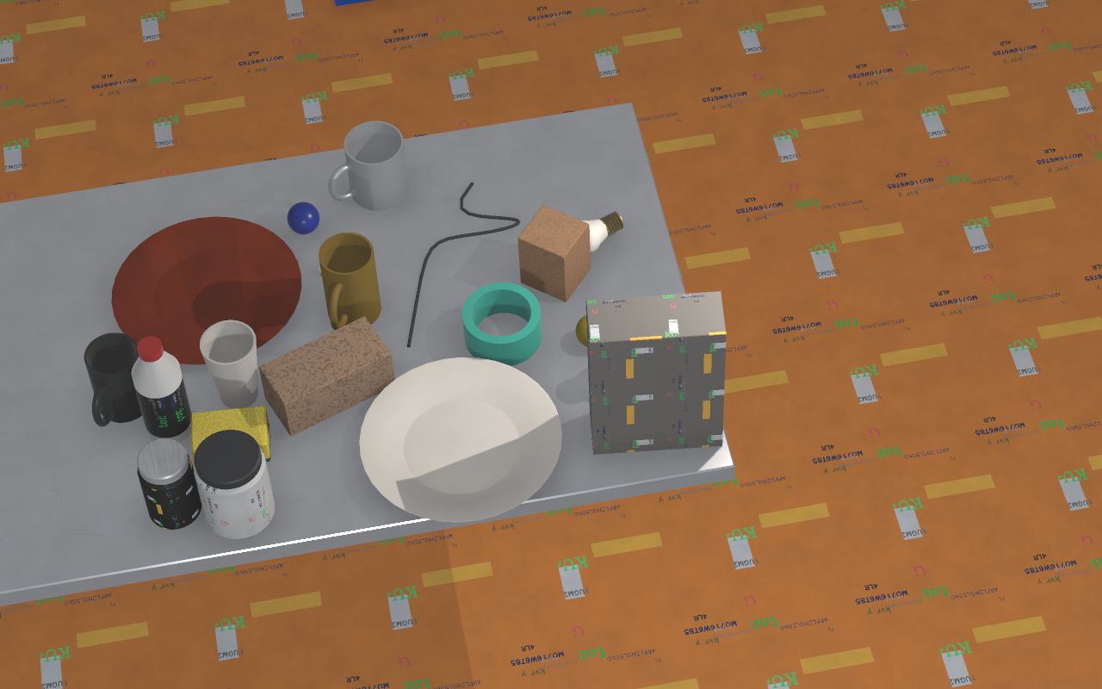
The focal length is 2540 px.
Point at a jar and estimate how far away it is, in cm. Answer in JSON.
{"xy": [169, 484], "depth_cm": 301.8}
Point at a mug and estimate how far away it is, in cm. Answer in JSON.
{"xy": [374, 167], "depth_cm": 332.6}
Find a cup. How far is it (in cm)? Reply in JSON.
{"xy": [232, 362], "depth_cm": 311.2}
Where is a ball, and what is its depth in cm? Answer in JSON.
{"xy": [303, 218], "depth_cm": 334.1}
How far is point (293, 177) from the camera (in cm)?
343.6
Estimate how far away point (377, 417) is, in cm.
316.4
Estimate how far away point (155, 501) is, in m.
3.042
